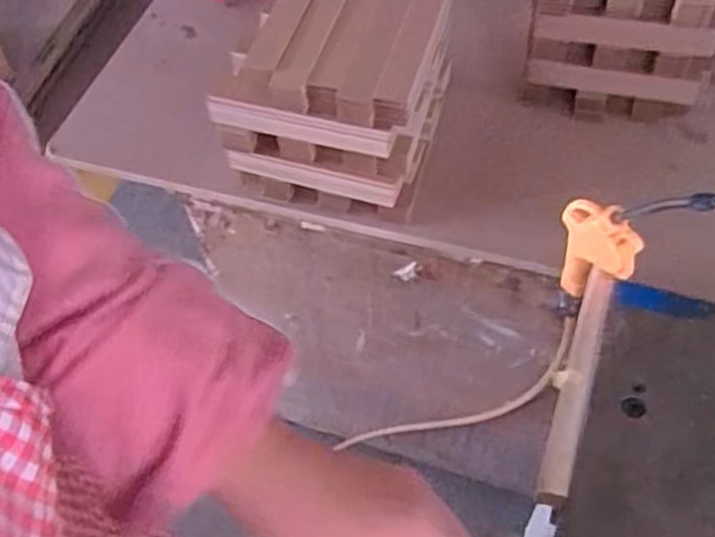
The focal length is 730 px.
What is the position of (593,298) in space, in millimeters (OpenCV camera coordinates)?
(168, 20, 523)

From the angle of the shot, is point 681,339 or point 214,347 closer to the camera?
point 214,347

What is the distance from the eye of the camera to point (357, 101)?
555mm

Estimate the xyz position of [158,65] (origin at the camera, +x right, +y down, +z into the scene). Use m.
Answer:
(-0.223, -0.230, 0.813)

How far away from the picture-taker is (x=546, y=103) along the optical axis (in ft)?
2.393

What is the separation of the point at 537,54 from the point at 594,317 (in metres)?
0.291

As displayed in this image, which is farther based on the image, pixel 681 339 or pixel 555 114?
pixel 555 114

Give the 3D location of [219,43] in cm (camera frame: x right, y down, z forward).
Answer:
(-15.5, -25.6, 81.6)

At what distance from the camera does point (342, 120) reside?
1.874ft

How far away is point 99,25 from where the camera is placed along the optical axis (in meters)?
1.985

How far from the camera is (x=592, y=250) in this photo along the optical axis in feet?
1.707

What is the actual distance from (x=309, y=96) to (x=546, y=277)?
26.5 centimetres

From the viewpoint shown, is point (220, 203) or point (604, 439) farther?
point (220, 203)

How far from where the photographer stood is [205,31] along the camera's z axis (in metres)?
0.821

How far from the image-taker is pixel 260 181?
68.5 centimetres

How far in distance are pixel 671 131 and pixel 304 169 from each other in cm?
36.6

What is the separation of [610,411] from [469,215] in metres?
0.263

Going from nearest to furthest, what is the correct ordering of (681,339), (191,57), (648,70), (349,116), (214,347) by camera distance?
(214,347), (681,339), (349,116), (648,70), (191,57)

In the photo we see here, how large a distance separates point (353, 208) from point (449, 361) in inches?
10.76

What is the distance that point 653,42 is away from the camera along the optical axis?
2.096 ft

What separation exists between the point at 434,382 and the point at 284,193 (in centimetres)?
34.9

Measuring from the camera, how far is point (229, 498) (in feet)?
1.105

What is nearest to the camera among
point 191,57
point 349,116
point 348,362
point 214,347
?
point 214,347
